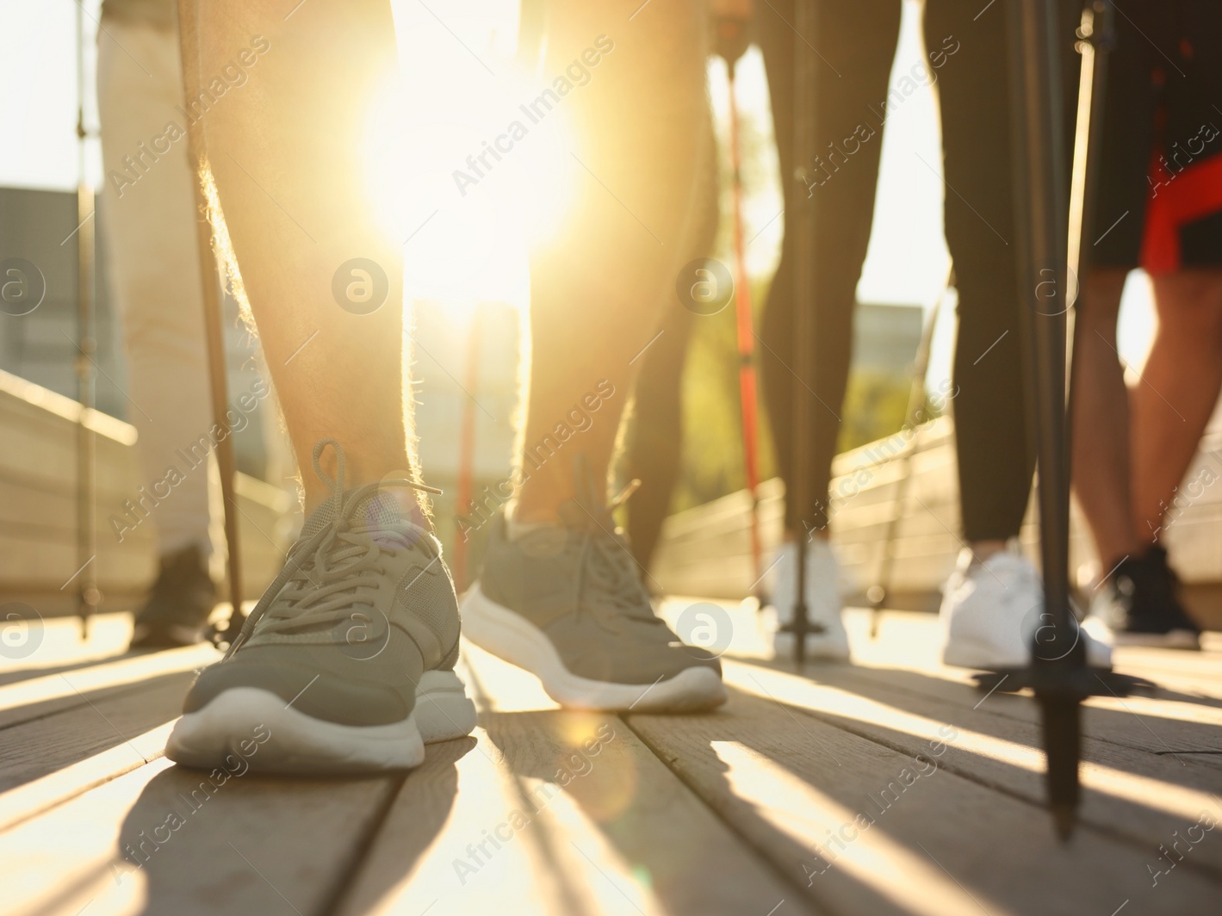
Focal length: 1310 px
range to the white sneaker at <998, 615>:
1235 mm.
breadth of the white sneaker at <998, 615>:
115 mm.
